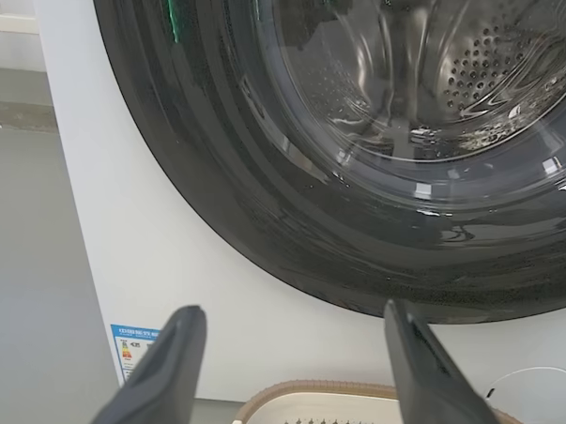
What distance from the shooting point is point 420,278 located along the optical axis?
365 mm

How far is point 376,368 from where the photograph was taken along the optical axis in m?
0.47

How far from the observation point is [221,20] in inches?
11.96

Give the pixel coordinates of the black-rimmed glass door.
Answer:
[235,143]

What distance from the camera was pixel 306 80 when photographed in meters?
0.34

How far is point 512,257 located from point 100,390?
17.89 inches

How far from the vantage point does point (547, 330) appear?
431mm

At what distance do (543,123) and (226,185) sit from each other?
0.814 feet

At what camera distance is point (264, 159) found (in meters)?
0.34

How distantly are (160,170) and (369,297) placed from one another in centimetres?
19.2

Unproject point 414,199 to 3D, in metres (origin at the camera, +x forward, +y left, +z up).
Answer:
(0.368, -0.104, 0.010)

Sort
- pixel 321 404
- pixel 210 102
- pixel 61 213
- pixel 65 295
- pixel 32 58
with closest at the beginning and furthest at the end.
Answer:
pixel 210 102 < pixel 321 404 < pixel 65 295 < pixel 61 213 < pixel 32 58

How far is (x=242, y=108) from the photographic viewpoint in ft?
1.08

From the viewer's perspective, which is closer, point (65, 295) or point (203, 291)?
point (203, 291)

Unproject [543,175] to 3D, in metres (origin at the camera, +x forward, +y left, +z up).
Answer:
(0.353, -0.200, 0.028)

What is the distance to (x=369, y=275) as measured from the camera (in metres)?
0.37

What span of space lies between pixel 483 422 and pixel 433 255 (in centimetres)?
30.2

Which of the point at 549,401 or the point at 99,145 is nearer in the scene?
the point at 99,145
